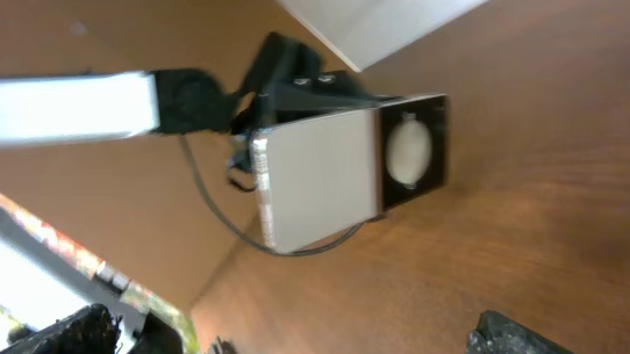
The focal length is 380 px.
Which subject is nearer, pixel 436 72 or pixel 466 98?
pixel 466 98

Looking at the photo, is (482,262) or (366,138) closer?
(366,138)

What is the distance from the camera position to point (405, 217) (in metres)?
0.427

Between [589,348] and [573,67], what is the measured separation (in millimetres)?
266

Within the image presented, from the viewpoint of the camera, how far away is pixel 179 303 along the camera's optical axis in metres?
0.940

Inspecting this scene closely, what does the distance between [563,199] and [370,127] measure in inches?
6.36

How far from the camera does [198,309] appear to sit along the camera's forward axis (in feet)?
2.741

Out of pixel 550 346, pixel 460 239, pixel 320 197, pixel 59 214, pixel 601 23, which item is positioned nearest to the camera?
pixel 550 346

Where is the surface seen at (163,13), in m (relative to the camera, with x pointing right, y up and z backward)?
(-0.381, 0.411, -0.936)

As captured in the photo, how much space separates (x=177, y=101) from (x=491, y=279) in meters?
0.299

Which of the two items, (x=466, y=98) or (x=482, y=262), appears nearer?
(x=482, y=262)

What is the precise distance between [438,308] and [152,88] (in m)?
0.308

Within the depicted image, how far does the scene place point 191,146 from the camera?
963mm

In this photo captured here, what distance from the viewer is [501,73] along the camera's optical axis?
459 mm

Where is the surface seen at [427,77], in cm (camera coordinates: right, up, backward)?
(18.1, 16.2, -62.5)

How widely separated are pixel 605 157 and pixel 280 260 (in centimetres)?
46.9

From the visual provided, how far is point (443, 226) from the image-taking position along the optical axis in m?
0.367

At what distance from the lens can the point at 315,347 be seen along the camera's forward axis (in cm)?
40.4

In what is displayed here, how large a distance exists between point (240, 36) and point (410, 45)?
46.0cm

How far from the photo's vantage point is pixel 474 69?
0.517m

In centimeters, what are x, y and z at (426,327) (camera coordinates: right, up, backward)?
(9.0, -12.3, -30.6)

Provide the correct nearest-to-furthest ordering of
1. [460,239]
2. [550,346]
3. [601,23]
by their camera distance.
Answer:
1. [550,346]
2. [460,239]
3. [601,23]

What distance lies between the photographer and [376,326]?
0.352m
